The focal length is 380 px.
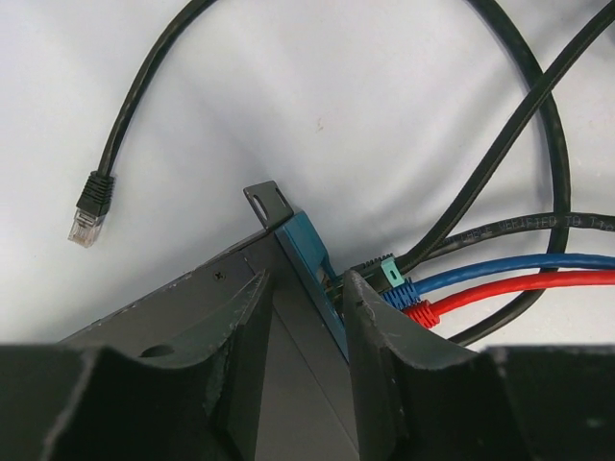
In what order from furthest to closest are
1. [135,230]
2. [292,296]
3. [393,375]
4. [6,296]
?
1. [6,296]
2. [135,230]
3. [292,296]
4. [393,375]

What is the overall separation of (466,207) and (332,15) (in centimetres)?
10.3

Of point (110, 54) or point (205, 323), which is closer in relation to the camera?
point (205, 323)

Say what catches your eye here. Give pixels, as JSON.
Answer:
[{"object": "clear plug", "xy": [86, 229]}]

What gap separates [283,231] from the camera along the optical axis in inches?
5.82

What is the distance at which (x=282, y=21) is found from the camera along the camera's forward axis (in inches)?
6.73

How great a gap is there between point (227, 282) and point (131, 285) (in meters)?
0.093

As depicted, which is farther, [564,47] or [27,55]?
[27,55]

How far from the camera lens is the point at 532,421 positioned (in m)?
0.031

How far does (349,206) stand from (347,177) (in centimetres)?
1.4

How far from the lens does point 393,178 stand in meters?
0.177

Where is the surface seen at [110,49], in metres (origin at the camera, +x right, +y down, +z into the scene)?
(-0.102, -0.094, 0.189)

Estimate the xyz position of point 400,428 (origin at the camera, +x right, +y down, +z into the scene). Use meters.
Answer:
(0.015, 0.033, 0.063)

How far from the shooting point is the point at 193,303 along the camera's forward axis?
16.0 centimetres

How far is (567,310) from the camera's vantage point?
17.5 cm

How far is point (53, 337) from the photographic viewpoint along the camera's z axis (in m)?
0.235

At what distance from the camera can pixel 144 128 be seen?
0.195 meters

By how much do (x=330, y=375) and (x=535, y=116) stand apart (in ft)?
0.462
